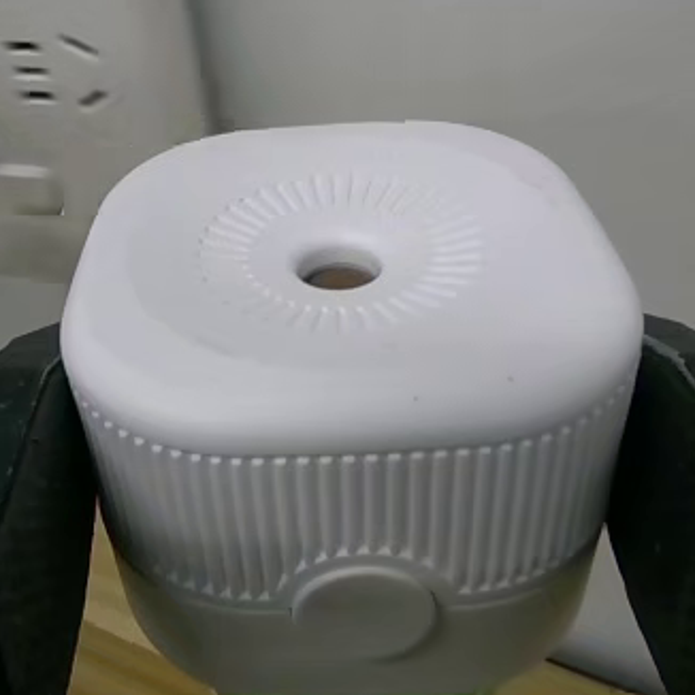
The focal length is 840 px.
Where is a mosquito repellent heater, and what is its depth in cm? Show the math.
Position in the image: (350, 340)
Edge pixels: (90, 440), (617, 440)
Size in pixels = 617 - 90 = 527 px
True size ≈ 4.7 cm
Distance = focal length × true size / size in pixels = 840 × 4.7 / 527 = 7.5 cm
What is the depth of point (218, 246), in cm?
8.9
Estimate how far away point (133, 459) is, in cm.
7.2
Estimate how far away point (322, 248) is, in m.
0.090
